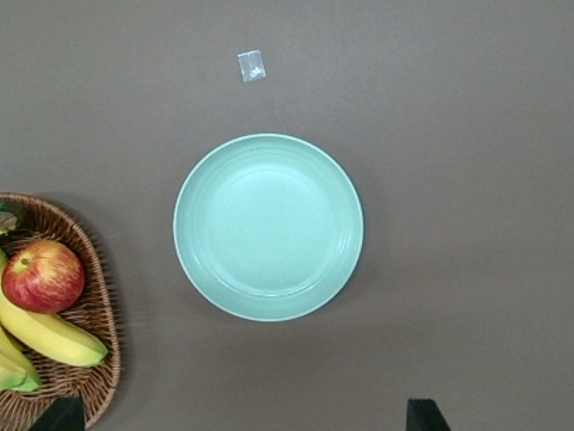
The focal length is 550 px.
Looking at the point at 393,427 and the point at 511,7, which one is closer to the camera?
the point at 511,7

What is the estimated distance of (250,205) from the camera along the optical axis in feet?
1.917

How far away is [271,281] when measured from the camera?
23.31 inches

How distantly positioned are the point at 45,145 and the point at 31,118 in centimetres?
3.3

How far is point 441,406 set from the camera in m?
0.606

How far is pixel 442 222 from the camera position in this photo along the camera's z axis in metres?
0.581

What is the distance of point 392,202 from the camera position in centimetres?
58.2

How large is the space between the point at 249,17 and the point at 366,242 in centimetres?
26.9

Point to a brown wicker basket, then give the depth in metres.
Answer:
(98, 372), 0.605 metres

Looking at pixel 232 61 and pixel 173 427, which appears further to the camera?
pixel 173 427

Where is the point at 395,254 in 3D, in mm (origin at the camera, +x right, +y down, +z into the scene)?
(116, 42, 588)

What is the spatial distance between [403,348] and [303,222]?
178 millimetres

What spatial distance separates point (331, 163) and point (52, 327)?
0.342 metres

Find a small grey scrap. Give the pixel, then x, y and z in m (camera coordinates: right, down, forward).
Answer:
(253, 66), at (-0.036, -0.157, 0.571)

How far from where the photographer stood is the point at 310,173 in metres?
0.576

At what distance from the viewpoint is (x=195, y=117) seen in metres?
0.581

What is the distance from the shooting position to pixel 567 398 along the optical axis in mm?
598

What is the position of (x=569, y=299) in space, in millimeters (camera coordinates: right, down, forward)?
(303, 90, 585)
